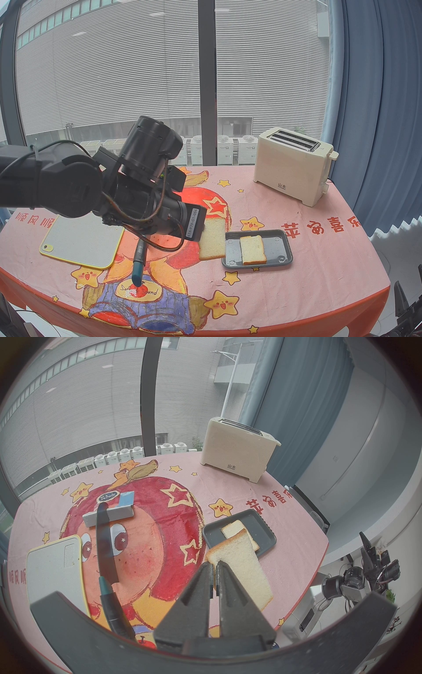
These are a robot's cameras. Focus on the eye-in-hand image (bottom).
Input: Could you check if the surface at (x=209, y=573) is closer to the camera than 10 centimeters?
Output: Yep.
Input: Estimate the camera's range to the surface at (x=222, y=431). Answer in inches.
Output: 12.0 inches.
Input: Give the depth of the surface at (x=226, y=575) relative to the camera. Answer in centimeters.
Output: 6.5 centimeters.
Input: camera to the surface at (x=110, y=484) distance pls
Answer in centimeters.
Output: 26.2 centimeters.
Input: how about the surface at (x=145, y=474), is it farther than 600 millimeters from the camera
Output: Nope.
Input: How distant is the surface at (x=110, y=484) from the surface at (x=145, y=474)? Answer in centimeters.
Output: 11.0 centimeters.
